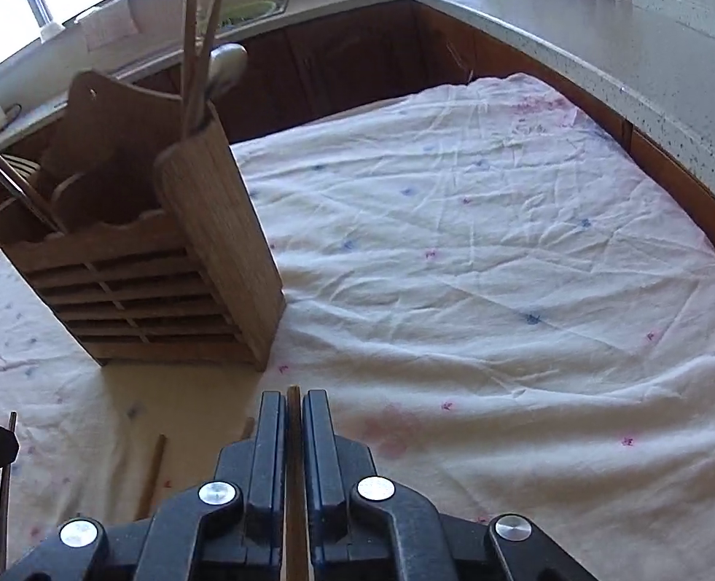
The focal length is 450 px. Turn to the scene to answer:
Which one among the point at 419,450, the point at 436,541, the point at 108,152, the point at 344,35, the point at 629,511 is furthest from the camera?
the point at 344,35

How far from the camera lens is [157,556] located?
0.181ft

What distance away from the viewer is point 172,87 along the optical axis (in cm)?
111.4

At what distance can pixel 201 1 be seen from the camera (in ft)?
4.338

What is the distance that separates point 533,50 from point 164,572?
59.9cm

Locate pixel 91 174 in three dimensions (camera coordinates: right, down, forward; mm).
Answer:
(-143, -64, 208)

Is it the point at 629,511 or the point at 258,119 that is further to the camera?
the point at 258,119

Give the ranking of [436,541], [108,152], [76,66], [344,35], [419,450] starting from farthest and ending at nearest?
[76,66], [344,35], [108,152], [419,450], [436,541]

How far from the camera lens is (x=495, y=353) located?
233 mm

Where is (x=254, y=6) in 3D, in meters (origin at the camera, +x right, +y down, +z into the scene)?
(-0.303, -0.933, 1.234)

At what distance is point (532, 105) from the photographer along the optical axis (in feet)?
1.406

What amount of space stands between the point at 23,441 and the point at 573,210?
0.435 m

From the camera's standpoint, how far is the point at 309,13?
1035 millimetres

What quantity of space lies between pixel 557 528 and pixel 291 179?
361mm

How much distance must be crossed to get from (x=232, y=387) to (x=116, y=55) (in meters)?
1.795

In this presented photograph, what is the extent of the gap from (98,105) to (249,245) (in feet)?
0.408

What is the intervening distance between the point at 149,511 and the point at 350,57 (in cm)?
120.7

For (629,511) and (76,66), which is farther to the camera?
(76,66)

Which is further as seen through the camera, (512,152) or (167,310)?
(512,152)

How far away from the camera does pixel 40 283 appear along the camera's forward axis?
0.232 metres

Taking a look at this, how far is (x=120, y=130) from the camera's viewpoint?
218mm

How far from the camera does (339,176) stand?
15.75 inches

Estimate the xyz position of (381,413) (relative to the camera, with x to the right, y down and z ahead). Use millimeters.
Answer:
(13, 62, 222)
